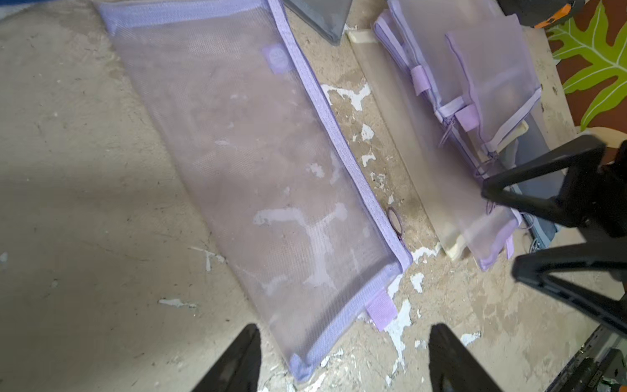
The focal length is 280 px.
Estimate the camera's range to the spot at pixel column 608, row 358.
That's 36.0 centimeters.

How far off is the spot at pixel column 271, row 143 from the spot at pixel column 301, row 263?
Around 8.0 centimeters.

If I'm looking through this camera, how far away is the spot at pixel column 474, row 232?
Somewhere near 26.8 centimeters.

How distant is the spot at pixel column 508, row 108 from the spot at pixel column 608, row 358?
~37.0 centimeters

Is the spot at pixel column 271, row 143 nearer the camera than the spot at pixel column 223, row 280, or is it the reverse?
Should be the spot at pixel column 223, row 280.

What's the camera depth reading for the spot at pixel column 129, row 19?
That's 17.4 centimeters.

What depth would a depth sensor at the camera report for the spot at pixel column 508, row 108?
29.3 centimeters, roughly.

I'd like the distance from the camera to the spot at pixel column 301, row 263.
I'd estimate 19.4 centimeters.

